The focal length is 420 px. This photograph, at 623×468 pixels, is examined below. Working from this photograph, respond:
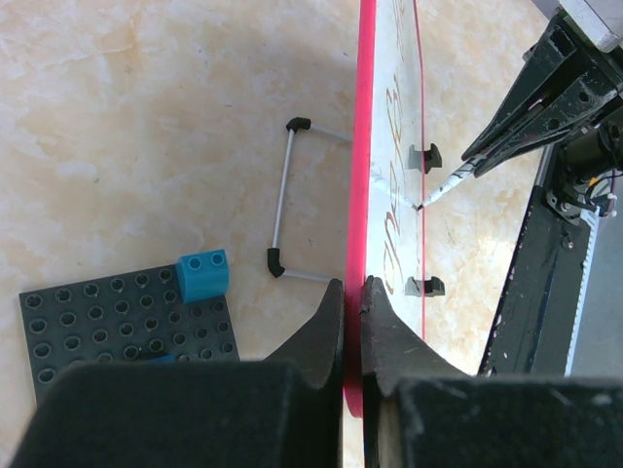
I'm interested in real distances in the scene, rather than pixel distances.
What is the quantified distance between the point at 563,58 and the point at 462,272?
0.874ft

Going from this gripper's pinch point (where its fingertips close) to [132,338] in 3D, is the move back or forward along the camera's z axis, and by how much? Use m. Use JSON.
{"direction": "forward", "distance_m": 0.160}

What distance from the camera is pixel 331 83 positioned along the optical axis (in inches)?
17.53

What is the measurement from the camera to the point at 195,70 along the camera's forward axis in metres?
0.387

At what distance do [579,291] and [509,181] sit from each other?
17.5 cm

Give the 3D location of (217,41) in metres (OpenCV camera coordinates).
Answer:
(-0.087, -0.180, 0.403)

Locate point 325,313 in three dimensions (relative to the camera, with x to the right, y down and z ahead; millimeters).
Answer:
(4, 21, 111)

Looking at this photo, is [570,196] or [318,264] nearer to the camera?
[318,264]

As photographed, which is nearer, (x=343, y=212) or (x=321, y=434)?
(x=321, y=434)

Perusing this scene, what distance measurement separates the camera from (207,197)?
0.364 metres

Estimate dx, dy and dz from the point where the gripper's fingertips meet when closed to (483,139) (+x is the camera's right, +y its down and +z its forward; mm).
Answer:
(117, -92, 165)

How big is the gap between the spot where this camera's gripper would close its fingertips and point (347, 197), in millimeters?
277

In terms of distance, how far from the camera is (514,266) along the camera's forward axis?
49.2cm

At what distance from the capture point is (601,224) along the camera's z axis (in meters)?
0.584

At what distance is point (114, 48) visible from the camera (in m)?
0.364

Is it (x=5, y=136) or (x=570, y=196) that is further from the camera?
(x=570, y=196)

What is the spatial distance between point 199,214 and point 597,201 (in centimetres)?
57.5

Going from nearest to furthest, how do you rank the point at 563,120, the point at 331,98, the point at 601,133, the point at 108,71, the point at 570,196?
the point at 563,120 → the point at 108,71 → the point at 331,98 → the point at 601,133 → the point at 570,196

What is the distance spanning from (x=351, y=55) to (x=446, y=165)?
0.166 metres

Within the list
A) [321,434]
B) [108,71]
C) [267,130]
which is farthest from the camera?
[267,130]

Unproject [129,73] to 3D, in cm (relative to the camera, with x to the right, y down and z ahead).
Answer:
(-15.0, -13.3, 36.4)

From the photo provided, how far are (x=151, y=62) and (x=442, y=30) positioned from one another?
37.6 centimetres

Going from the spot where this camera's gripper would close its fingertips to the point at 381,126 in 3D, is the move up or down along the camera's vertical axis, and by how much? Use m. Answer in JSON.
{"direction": "up", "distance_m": 0.065}

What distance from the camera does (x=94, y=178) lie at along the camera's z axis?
334 millimetres

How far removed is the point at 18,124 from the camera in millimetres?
324

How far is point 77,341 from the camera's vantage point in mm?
295

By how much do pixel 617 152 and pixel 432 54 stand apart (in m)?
0.263
